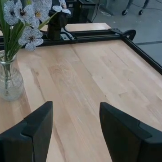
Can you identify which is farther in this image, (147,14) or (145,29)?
(147,14)

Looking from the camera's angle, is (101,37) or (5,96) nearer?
(5,96)

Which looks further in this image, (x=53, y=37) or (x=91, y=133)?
(x=53, y=37)

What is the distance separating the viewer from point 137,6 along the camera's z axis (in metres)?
4.165

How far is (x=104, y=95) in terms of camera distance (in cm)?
47.7

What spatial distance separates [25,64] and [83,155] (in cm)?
34.5

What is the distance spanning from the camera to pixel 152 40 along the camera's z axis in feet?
9.507

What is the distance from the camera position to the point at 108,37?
73.4 cm

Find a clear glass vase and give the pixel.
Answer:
[8, 81]

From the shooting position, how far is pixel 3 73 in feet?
1.049

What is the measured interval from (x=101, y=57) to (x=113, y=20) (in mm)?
2893

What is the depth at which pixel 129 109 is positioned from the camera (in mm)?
464

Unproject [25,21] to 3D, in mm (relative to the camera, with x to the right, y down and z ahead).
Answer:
(-81, -87, 205)

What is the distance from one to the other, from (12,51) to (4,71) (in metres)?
0.060

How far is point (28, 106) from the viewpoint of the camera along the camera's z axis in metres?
0.384

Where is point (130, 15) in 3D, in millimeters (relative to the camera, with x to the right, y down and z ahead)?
(1172, -1587, 3659)

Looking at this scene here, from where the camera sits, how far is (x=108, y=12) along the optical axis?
3.487 metres

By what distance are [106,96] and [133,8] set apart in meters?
4.289
